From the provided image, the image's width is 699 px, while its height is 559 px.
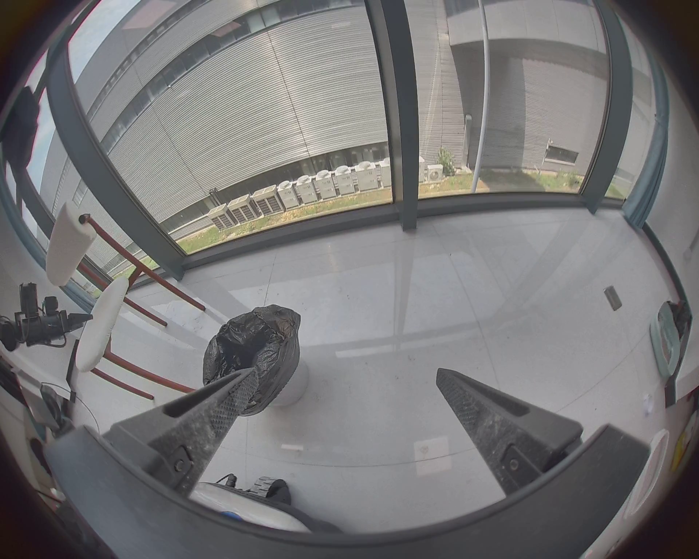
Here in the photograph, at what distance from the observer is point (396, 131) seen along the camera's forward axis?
54.5 centimetres

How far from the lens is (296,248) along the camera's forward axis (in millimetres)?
918

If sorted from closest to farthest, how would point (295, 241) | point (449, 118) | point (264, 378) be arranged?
1. point (264, 378)
2. point (449, 118)
3. point (295, 241)

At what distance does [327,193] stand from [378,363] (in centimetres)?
74.7

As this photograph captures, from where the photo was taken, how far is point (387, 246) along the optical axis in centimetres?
80.4

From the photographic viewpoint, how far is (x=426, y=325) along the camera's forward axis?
57.7 cm

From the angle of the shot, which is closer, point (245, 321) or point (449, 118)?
point (245, 321)

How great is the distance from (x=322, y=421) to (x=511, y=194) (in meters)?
1.388

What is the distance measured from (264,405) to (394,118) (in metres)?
0.913

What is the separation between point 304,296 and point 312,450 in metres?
0.532

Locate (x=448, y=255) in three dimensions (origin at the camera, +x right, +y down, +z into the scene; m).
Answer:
(0.406, -0.102, 0.711)

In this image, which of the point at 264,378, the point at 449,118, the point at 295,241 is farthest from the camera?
the point at 295,241

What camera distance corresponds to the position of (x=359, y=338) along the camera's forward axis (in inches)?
23.69

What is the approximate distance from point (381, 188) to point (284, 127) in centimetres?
49.6

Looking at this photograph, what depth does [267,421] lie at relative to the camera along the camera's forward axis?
0.487 m

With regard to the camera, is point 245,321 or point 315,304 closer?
point 245,321

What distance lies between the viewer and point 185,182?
2.240 ft

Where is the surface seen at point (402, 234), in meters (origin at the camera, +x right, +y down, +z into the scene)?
(0.246, -0.207, 0.824)

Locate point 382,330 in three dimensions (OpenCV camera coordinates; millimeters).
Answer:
(111, 161, 601)

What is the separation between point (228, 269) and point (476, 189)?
1414 mm

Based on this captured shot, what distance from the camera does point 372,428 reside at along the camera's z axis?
437 mm

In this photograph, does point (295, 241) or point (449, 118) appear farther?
point (295, 241)

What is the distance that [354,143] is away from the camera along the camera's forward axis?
662mm
